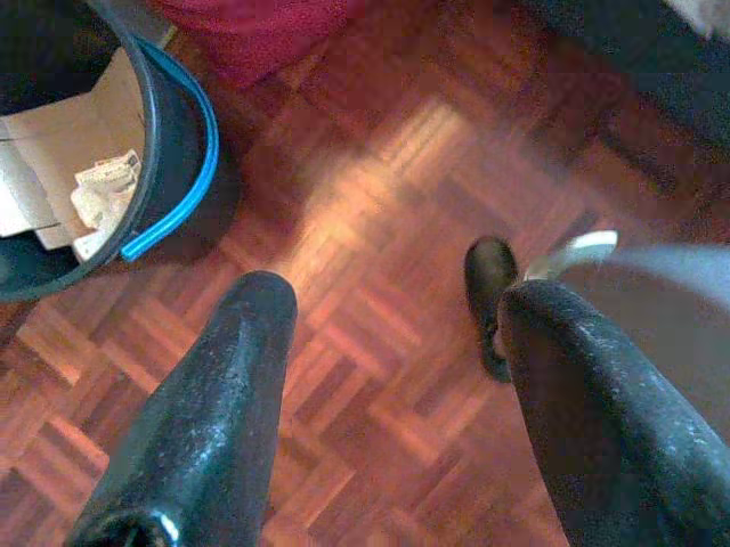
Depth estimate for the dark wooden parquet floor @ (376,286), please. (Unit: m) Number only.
0.670
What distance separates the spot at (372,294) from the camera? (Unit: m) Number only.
0.671
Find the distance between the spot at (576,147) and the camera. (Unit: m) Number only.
0.628
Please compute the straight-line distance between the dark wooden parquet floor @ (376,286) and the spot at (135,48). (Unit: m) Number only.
0.409
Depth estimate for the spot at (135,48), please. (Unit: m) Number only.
0.385
